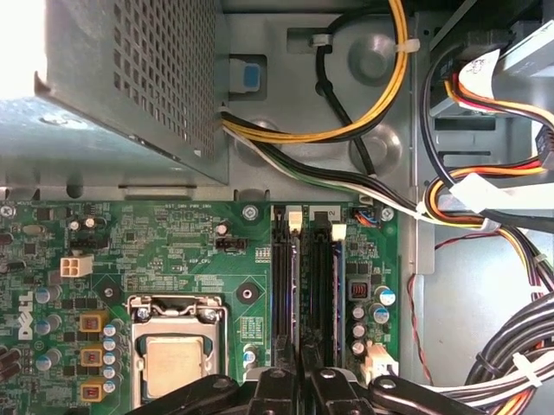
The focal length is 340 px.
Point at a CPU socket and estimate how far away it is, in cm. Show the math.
Location: (177, 359)
Edge pixels: (131, 352), (228, 347)
Span in pixels = √((228 - 131)² + (352 - 347)²) = 97 px
Physical span ≈ 5.0 cm
Depth = focal length × physical span / span in pixels = 340 × 5.0 / 97 = 17.5 cm
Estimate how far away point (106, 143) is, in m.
0.074
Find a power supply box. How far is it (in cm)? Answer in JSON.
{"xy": [130, 87], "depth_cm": 6.9}
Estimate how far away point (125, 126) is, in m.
0.067
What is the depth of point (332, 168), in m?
0.192
